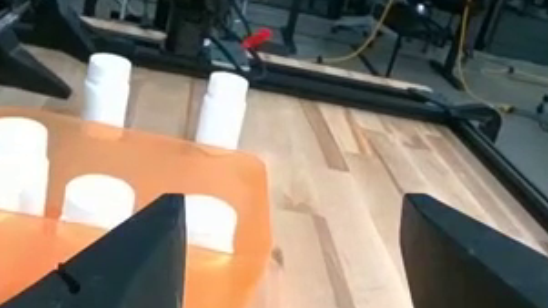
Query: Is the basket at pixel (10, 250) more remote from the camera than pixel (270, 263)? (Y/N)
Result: N
